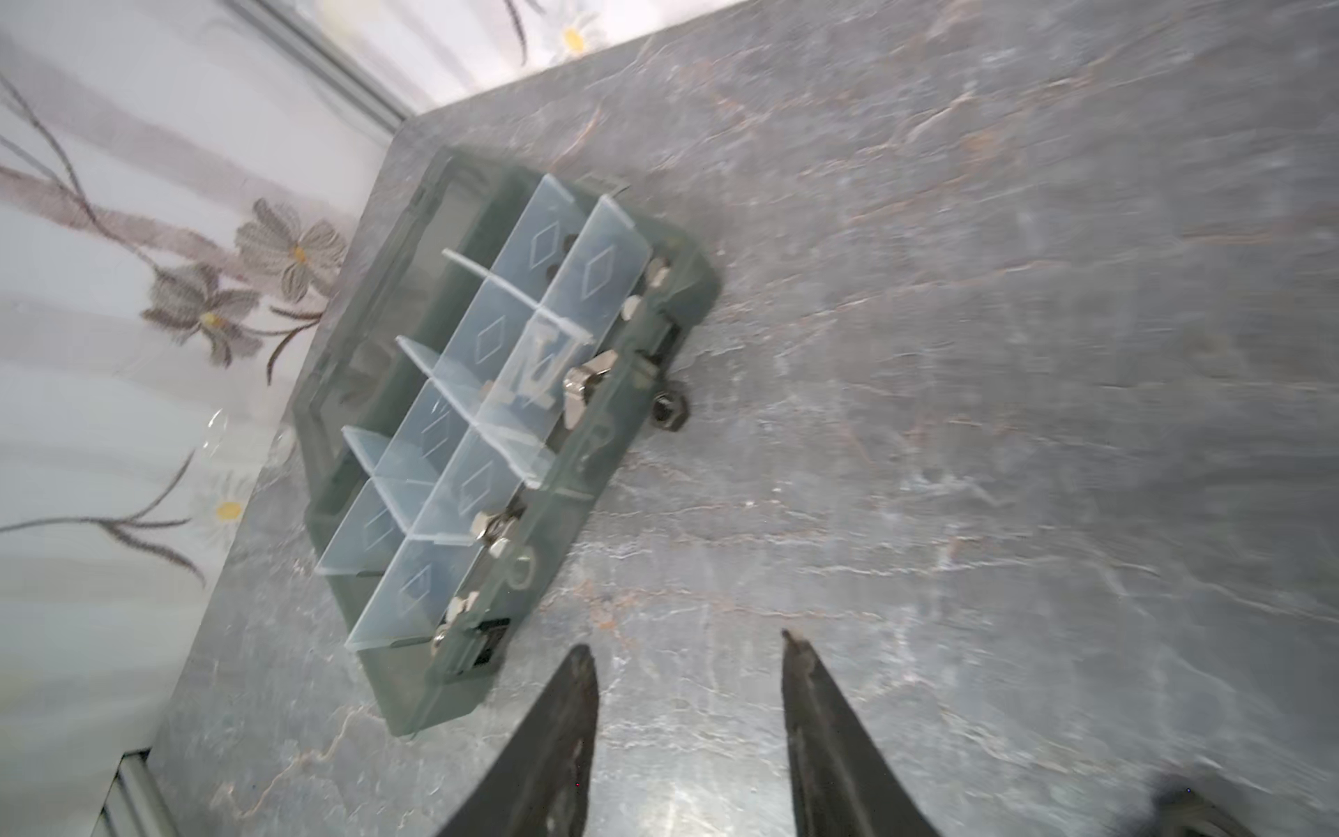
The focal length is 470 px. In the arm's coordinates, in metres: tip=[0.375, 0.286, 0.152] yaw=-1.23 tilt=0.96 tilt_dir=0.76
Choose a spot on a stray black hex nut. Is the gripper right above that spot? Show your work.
Stray black hex nut: pixel (667, 405)
Spot straight below the gripper: (842, 633)
Error right in the picture ≈ -0.082 m
Error up in the picture ≈ 0.112 m
Picture right, in the arm's axes = (cos(yaw), sin(yaw)) = (cos(-1.23), sin(-1.23)) = (0.334, -0.942)
Picture up, in the arm's axes = (-sin(yaw), cos(yaw)) = (0.942, 0.334)
Move = error right × picture right + error up × picture up = -0.082 × (0.334, -0.942) + 0.112 × (0.942, 0.334) = (0.078, 0.115) m
New position = tip + move = (0.375, 0.286) + (0.078, 0.115) = (0.453, 0.401) m
Distance to move = √(0.078² + 0.115²) = 0.139 m
Lined up (within 0.02 m)? 0.139 ≥ 0.02, so no
